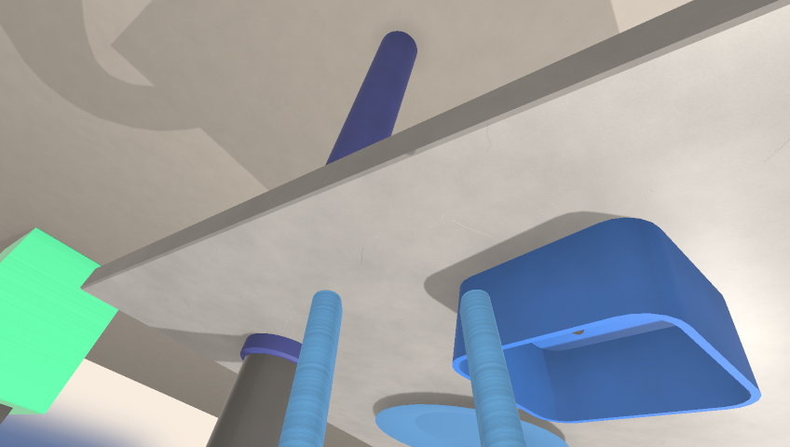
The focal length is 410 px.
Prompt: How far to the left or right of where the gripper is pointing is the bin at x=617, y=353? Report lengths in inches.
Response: 6.6 in right

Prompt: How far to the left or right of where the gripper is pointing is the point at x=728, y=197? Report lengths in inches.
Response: 6.5 in right

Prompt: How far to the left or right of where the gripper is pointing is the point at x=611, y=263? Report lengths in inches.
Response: 4.4 in right

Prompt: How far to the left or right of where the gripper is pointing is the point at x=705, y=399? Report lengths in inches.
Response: 7.6 in right

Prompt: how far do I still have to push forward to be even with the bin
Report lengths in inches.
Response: 3.4 in

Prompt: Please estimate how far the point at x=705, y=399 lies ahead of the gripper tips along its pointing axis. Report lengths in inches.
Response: 1.3 in

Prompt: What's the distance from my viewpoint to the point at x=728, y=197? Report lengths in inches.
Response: 8.1 in

